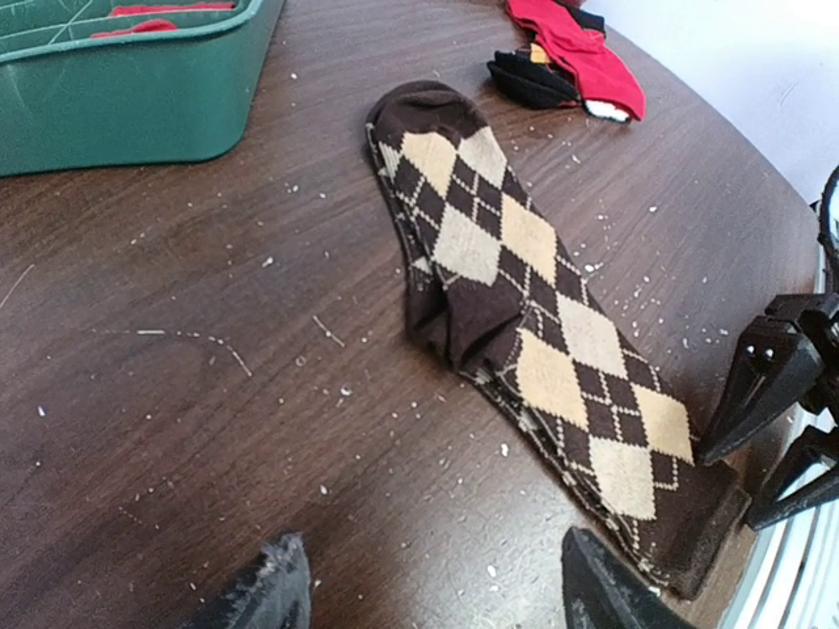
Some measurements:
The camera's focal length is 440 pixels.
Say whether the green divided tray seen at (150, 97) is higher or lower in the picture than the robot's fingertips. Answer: Higher.
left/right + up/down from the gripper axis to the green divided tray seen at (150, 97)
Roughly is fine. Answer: 13 centimetres left; 12 centimetres up.
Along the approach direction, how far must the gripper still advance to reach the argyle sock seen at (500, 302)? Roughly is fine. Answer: 12 centimetres.
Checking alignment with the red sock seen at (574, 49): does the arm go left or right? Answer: Right.
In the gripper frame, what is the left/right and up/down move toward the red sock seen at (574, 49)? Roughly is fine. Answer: 13 centimetres right; 18 centimetres up.
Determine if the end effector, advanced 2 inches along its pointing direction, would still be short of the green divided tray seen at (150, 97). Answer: Yes.
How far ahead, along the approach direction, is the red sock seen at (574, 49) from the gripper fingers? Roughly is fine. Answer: 38 centimetres.
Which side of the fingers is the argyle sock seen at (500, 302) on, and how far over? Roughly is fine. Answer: 3 centimetres right.
